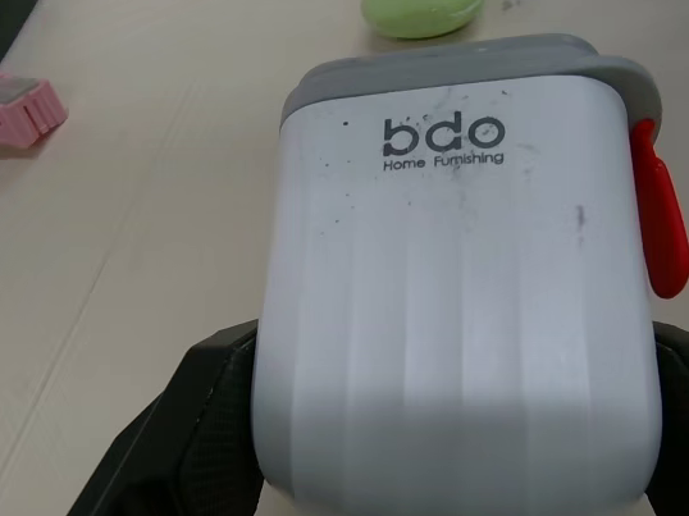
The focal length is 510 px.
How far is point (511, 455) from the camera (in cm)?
6.3
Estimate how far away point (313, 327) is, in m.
0.073
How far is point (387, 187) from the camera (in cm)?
8.0
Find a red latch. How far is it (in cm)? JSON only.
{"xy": [657, 224], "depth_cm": 9.4}
